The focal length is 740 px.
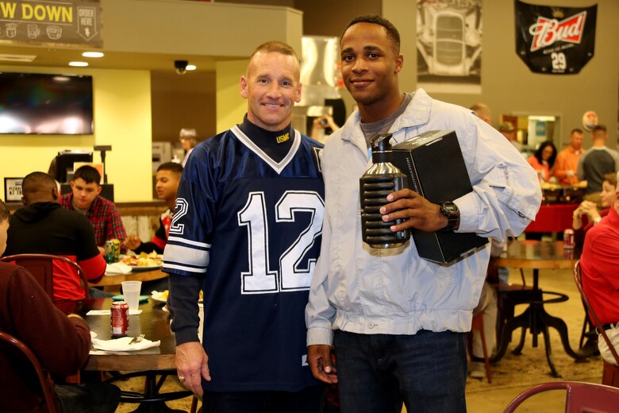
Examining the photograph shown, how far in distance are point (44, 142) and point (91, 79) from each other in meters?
1.17

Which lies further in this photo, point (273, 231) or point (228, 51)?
point (228, 51)

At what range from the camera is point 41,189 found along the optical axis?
4.39m

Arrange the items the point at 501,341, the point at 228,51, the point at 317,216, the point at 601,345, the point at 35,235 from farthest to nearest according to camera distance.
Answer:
1. the point at 228,51
2. the point at 501,341
3. the point at 35,235
4. the point at 601,345
5. the point at 317,216

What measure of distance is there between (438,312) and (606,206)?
4140 mm

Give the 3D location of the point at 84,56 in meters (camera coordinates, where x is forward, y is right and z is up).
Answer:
(9.98, -3.02, 2.01)

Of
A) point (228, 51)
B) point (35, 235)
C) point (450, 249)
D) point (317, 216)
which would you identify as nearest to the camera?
point (450, 249)

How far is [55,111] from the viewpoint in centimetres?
1087

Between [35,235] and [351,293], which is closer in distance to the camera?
[351,293]

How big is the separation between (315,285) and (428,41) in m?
12.1

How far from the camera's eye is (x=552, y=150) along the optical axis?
13352 millimetres

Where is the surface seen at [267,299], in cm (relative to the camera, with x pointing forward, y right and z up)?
(224, -13, -28)

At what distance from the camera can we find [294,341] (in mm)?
2279

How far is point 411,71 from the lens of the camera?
13516mm

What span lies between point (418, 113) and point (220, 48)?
8.28m

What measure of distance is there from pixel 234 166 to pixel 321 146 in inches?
14.4

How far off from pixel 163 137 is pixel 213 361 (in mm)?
15756

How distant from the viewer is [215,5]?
1003cm

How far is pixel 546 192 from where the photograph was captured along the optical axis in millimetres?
11211

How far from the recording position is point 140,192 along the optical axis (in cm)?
1141

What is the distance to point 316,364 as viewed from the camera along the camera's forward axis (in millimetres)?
2172

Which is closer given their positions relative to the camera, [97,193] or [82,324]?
[82,324]

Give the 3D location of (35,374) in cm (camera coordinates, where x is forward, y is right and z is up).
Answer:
(253, -93, -57)
